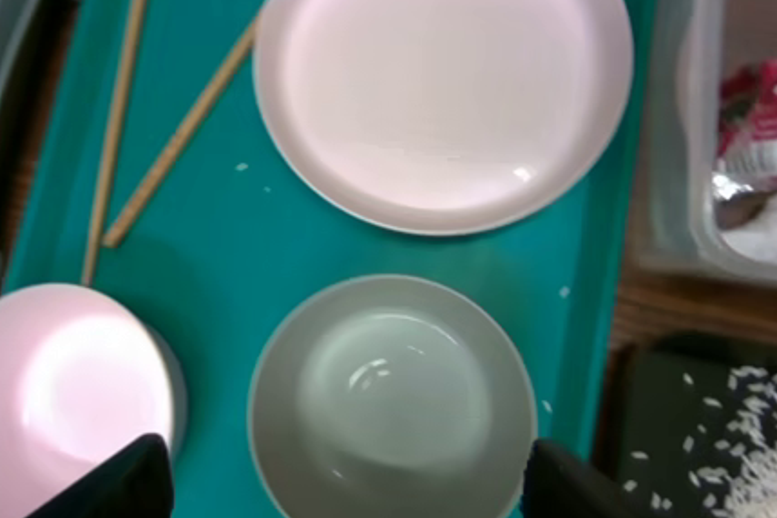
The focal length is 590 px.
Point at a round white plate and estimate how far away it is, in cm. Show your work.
Position in the image: (444, 55)
Edge pixels: (256, 82), (629, 82)
Apparent size = 629 − 256 = 373 px
Real size ≈ 18.3 cm
Depth = focal length × real size ÷ apparent size = 590 × 18.3 ÷ 373 = 28.9 cm
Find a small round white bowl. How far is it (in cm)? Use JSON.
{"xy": [57, 384], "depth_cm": 30.2}
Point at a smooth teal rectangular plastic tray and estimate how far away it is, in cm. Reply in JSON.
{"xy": [238, 243], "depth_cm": 31.2}
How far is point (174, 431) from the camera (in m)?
0.258
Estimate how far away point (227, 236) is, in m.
0.313
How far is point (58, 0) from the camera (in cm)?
33.4
